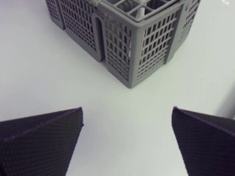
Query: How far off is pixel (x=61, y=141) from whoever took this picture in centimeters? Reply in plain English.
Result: Relative to the camera, pixel (x=61, y=141) sits at a depth of 8.8 cm.
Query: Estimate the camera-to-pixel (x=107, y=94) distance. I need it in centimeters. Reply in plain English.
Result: The camera is separated from pixel (x=107, y=94) by 25.4 cm.
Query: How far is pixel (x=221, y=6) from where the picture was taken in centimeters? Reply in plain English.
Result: Looking through the camera, pixel (x=221, y=6) is about 35.1 cm away.
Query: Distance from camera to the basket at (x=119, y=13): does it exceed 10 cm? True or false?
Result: true
